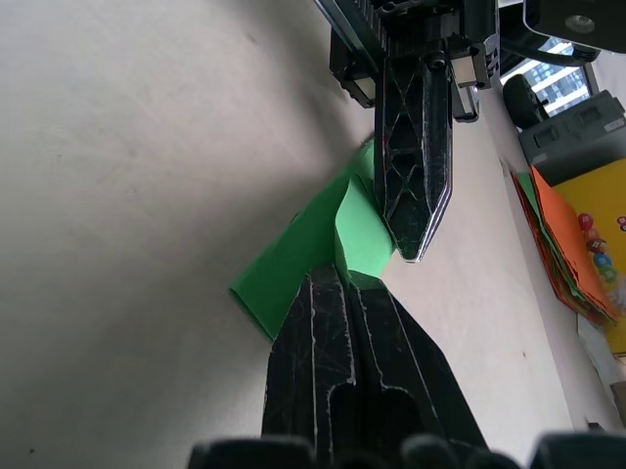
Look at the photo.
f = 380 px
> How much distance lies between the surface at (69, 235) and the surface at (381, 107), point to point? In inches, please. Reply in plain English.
~4.5 inches
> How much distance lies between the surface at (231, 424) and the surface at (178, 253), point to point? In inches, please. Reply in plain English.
~1.7 inches
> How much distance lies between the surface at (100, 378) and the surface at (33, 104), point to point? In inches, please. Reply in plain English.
~2.5 inches
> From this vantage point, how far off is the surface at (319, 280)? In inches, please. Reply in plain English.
3.3 inches or so.
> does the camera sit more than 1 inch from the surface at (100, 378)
Yes
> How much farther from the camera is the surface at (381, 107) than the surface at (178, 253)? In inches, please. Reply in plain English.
The surface at (381, 107) is farther by 2.0 inches.
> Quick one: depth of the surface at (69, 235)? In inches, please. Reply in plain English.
The camera is 3.2 inches from the surface at (69, 235).
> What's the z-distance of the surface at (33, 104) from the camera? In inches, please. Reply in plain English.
Estimated at 3.4 inches.
